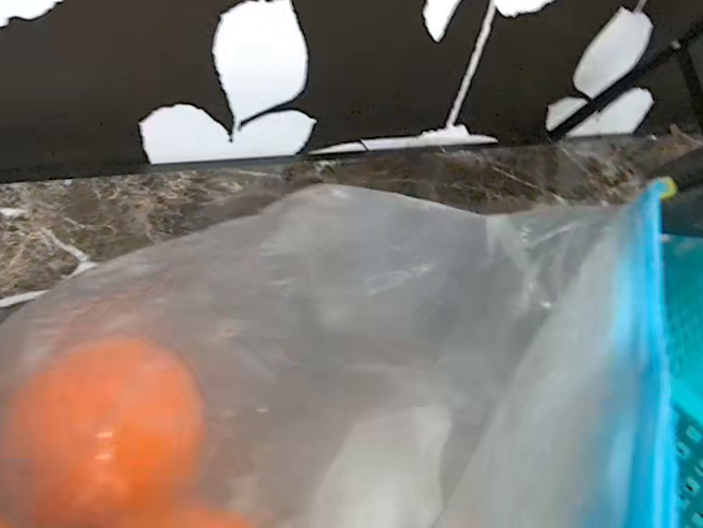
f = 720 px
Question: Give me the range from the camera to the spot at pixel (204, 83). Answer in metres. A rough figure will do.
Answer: 0.52 m

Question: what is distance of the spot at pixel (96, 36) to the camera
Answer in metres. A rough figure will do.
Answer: 0.46 m

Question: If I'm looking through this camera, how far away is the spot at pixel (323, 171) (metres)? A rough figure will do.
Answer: 0.55 m

